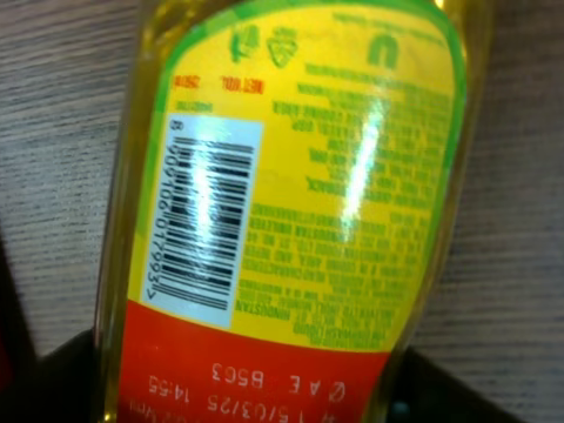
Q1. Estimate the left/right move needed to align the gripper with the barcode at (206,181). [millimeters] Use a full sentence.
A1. To line the gripper up with the barcode at (206,181), it needs to move 5 millimetres left.

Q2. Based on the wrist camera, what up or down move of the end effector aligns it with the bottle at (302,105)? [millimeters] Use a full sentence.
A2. The TCP, moving up or down in the tool frame to center on the bottle at (302,105), needs to go 61 millimetres up.

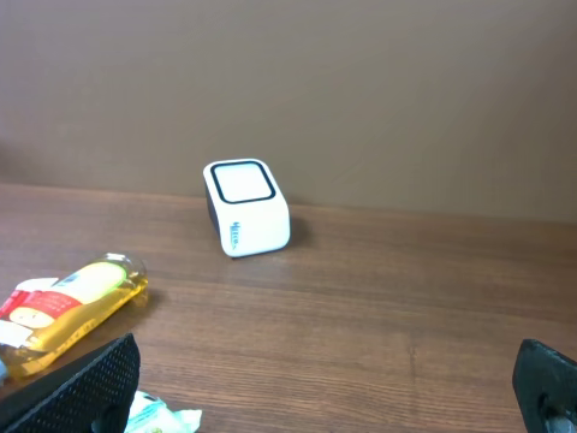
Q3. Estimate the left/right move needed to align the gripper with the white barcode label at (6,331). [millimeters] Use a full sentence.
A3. To line the gripper up with the white barcode label at (6,331), it needs to move 243 millimetres left.

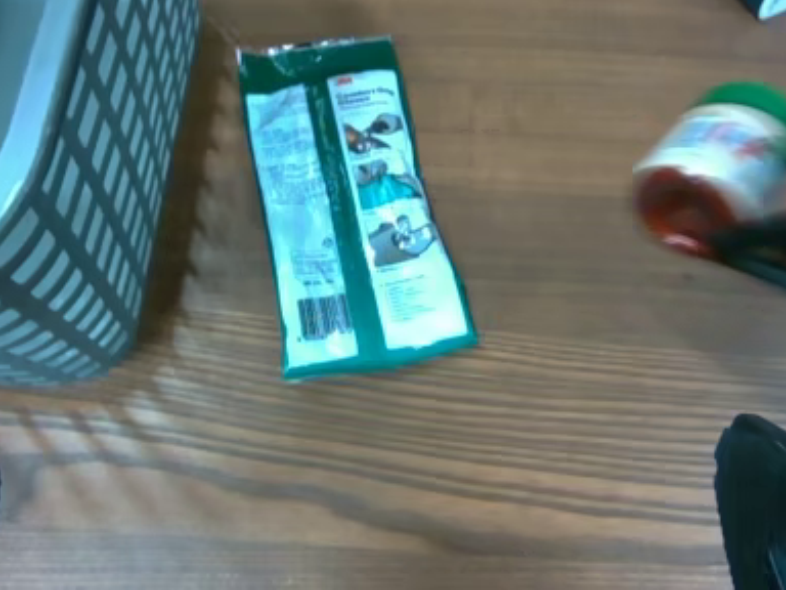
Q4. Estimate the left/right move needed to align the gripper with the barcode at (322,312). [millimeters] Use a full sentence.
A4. To line the gripper up with the barcode at (322,312), it needs to move 35 millimetres left.

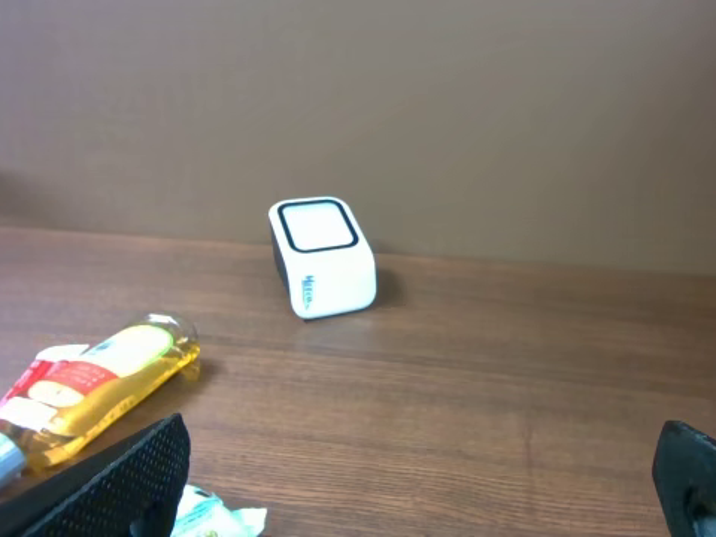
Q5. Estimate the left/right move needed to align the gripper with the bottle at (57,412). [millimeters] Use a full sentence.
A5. To line the gripper up with the bottle at (57,412), it needs to move 227 millimetres left.

